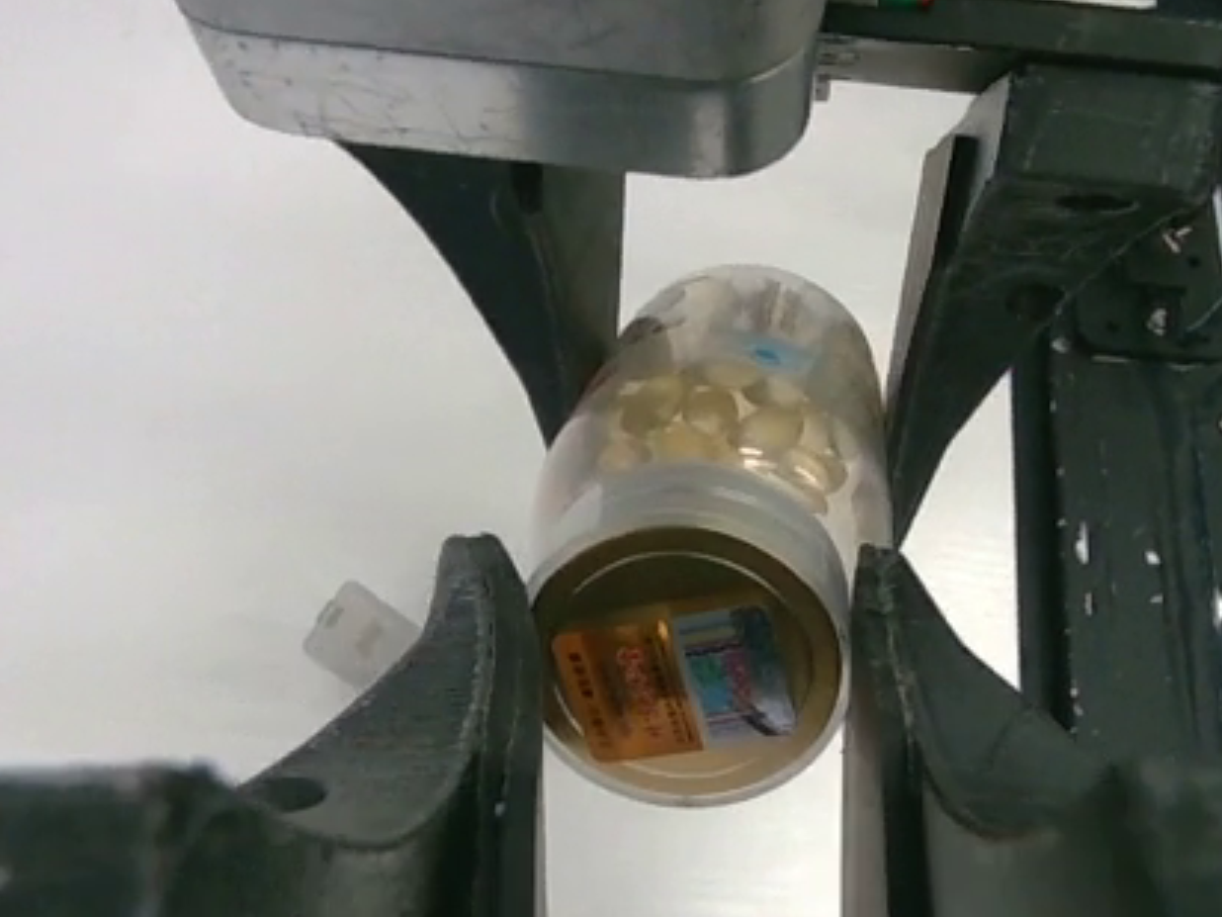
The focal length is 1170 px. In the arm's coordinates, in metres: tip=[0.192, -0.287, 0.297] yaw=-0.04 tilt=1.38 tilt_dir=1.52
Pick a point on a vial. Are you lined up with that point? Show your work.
Vial: pixel (710, 497)
Where the gripper would land if lowered vertically: (709, 570)
Offset right in the image ≈ -0.001 m
Offset up in the image ≈ 0.003 m
Image right, in the arm's axes = (cos(yaw), sin(yaw)) = (cos(-0.04), sin(-0.04)) = (0.999, -0.040)
Image up, in the arm's axes = (-sin(yaw), cos(yaw)) = (0.040, 0.999)
Move = offset right * image right + offset up * image up = -0.001 * (0.999, -0.040) + 0.003 * (0.040, 0.999) = (-0.001, 0.003) m
Goal = tip + move = (0.192, -0.287) + (-0.001, 0.003) = (0.191, -0.284) m
Distance to move = sqrt((-0.001)^2 + 0.003^2) = 0.003 m
Lined up (within 0.02 m)? 0.003 < 0.02, so yes
